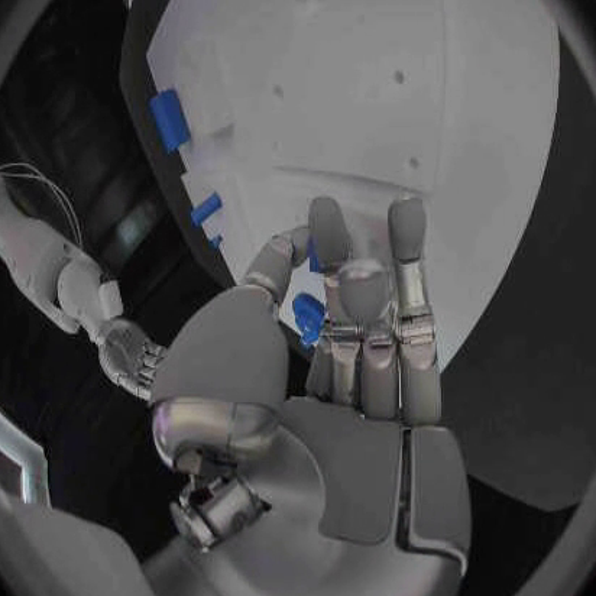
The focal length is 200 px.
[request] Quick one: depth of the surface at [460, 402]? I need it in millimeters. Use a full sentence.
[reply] The depth of the surface at [460, 402] is 152 millimeters.
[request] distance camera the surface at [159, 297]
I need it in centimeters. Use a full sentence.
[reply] From where the picture was taken, the surface at [159, 297] is about 122.2 centimeters away.
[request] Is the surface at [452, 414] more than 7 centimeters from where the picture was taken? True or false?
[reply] true
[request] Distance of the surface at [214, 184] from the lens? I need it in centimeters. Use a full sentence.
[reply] The surface at [214, 184] lies at roughly 20.3 centimeters from the camera.
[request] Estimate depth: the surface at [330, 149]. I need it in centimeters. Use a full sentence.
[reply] Seen from the camera, the surface at [330, 149] lies at a depth of 9.5 centimeters.
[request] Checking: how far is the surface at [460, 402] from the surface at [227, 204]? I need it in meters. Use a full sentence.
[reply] distance from the surface at [460, 402] to the surface at [227, 204] is roughly 0.310 meters
